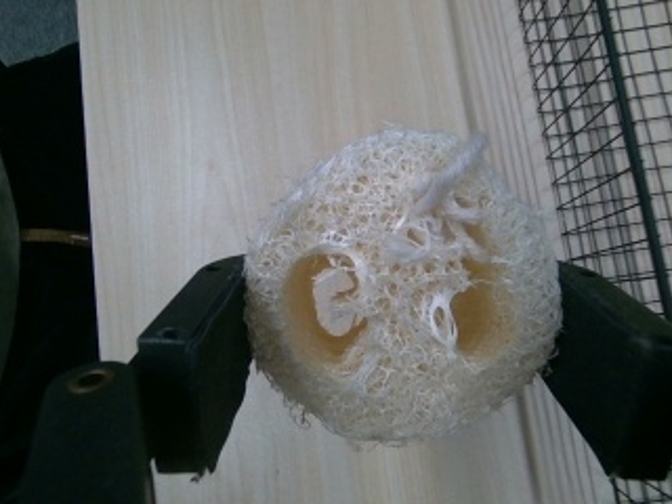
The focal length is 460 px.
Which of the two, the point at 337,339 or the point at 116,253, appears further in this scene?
the point at 116,253

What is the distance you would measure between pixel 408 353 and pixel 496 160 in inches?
7.43

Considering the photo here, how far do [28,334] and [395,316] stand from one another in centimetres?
35.0

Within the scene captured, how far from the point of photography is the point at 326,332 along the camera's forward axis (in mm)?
80

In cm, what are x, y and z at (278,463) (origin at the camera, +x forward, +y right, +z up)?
(22.5, -2.8, -10.4)

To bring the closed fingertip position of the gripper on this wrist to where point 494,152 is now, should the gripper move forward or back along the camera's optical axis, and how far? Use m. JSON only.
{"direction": "forward", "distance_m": 0.125}

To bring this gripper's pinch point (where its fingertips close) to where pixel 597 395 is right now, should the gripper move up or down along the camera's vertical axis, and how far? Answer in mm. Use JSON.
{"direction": "down", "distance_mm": 17}

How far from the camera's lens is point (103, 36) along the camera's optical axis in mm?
264

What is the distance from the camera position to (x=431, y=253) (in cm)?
7.2

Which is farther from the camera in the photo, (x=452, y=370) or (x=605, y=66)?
(x=605, y=66)

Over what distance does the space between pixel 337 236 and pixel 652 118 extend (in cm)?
23.8

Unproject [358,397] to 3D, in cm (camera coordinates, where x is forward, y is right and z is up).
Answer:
(7.6, 0.4, -2.4)

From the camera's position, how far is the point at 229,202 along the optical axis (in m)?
0.245

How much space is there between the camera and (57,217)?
1.184 feet

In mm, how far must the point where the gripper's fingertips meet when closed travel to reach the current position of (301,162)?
146

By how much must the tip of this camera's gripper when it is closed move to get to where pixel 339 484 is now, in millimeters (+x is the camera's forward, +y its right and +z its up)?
(109, -10, -107)

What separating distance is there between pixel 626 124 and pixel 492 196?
11.9 centimetres

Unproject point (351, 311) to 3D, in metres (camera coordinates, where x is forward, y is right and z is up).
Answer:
(0.076, 0.003, -0.010)

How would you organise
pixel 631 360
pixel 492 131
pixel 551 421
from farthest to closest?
pixel 492 131, pixel 551 421, pixel 631 360

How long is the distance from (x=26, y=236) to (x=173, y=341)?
1.157 ft

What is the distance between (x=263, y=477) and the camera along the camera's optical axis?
8.83 inches

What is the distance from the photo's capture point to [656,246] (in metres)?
0.147

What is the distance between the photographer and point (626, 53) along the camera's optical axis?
0.237m

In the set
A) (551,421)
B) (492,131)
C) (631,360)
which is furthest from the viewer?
(492,131)

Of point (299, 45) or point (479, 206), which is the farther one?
point (299, 45)

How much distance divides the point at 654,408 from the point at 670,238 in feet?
0.670

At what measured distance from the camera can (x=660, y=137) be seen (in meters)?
0.231
